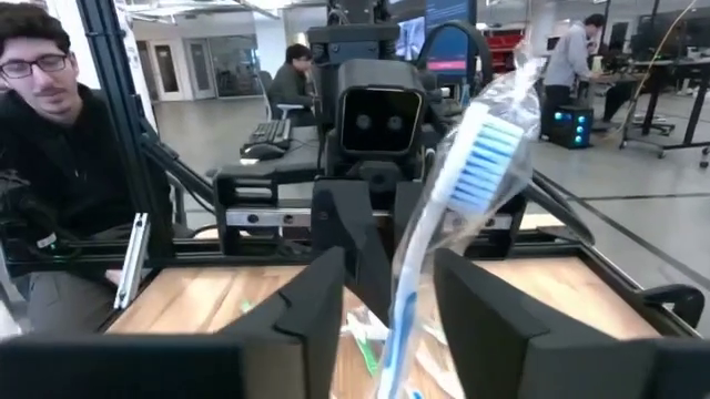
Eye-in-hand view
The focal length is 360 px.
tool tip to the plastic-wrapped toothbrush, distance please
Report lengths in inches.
1.9
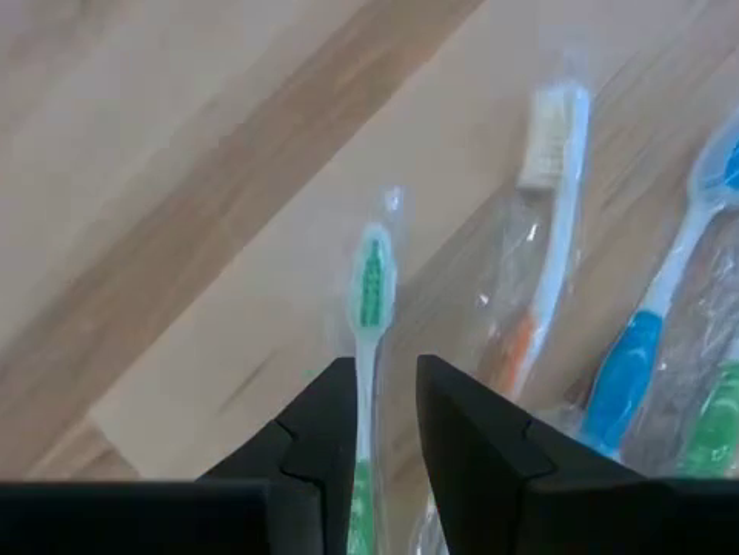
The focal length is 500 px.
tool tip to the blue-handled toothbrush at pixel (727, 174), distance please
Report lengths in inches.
4.1
